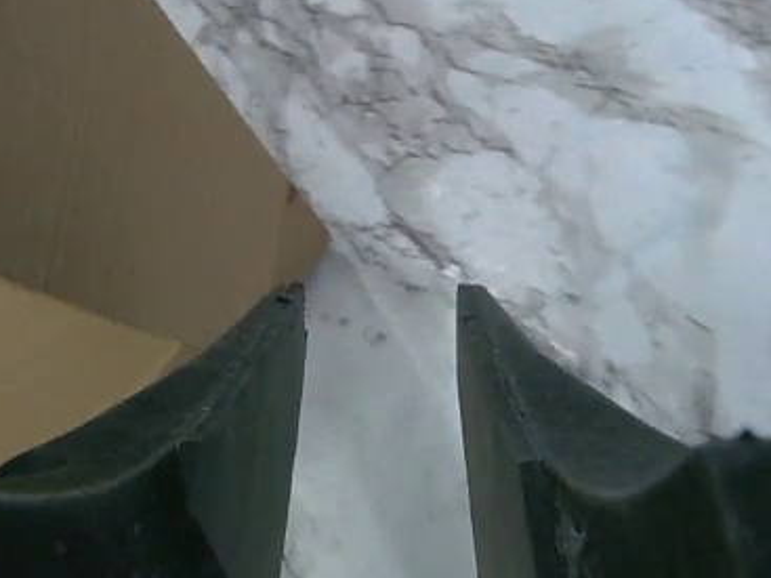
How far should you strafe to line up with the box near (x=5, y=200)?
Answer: Left: 53 millimetres
